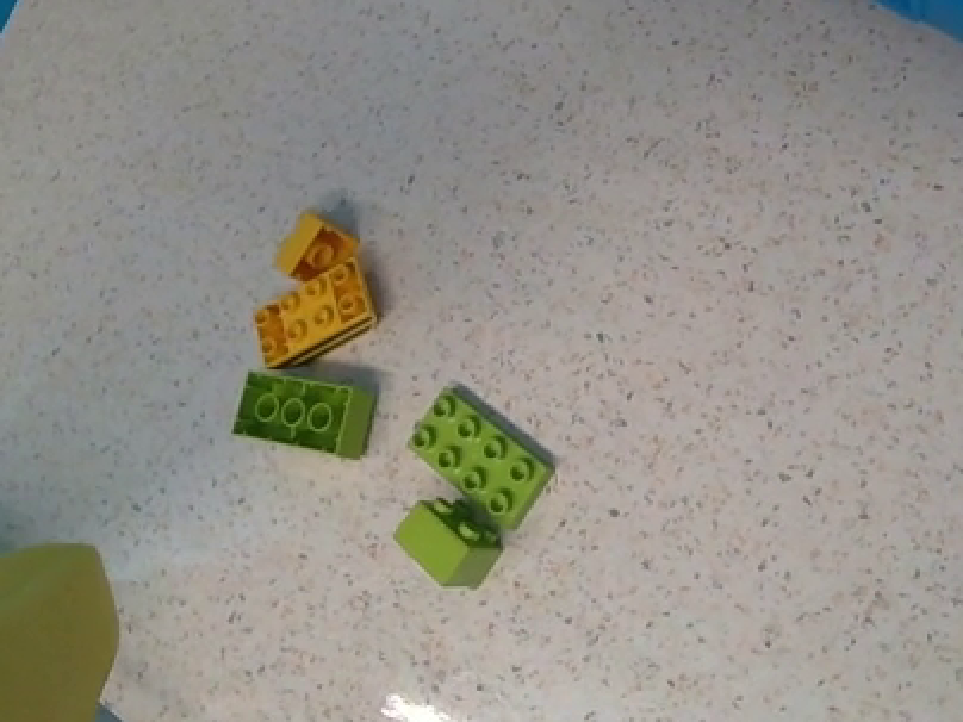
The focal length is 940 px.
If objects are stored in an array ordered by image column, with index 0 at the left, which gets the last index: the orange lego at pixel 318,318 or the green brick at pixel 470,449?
The green brick.

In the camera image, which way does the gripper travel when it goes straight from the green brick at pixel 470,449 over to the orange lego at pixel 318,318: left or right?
Left.

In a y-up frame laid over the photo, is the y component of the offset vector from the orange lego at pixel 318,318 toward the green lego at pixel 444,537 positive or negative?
Negative.

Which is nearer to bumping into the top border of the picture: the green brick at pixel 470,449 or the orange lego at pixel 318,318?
The orange lego.

